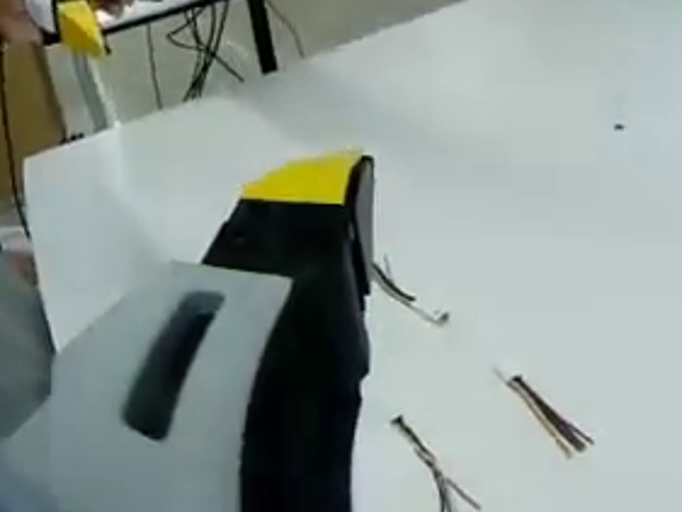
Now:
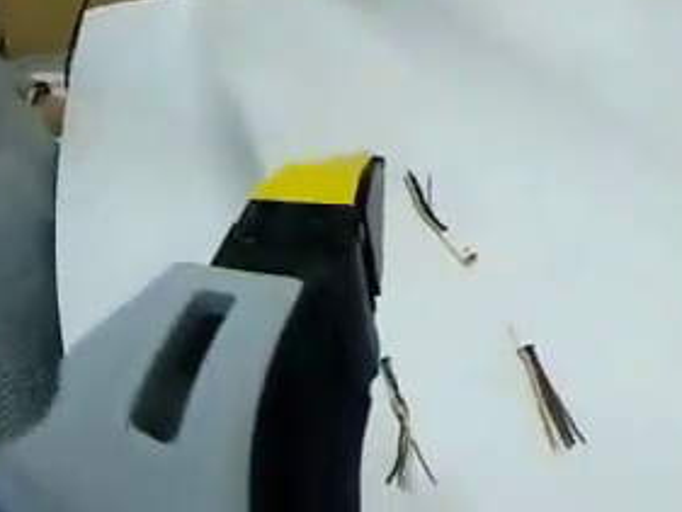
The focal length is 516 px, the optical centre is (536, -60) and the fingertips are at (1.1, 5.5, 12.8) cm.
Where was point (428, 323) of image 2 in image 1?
[420, 379]
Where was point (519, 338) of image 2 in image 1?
[506, 373]
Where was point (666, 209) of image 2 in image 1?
[604, 242]
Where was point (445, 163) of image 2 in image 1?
[400, 243]
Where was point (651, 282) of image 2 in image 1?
[617, 302]
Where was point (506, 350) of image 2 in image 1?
[496, 386]
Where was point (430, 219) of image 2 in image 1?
[396, 293]
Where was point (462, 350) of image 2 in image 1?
[458, 395]
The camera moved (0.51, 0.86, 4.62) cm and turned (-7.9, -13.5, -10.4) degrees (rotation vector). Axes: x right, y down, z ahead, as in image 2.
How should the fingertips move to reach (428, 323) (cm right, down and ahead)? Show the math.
Match in image 1: (420, 379)
Lens distortion: too large to triangulate
Estimated depth ≈ 22.2 cm
Right of the camera ≈ -6.0 cm
Down from the camera ≈ 21.2 cm
From the fingertips = (right, down, depth) - fingertips = (-6.0, 21.2, 22.2) - (1.1, 5.5, 12.8) = (-7.1, 15.7, 9.4) cm
Between the fingers? no
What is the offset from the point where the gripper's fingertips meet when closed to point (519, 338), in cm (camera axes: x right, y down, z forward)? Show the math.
Match in image 1: (506, 373)
Lens distortion: too large to triangulate
Estimated depth ≈ 21.9 cm
Right of the camera ≈ -0.9 cm
Down from the camera ≈ 21.7 cm
From the fingertips = (right, down, depth) - fingertips = (-0.9, 21.7, 21.9) - (1.1, 5.5, 12.8) = (-2.0, 16.2, 9.1) cm
Between the fingers? no
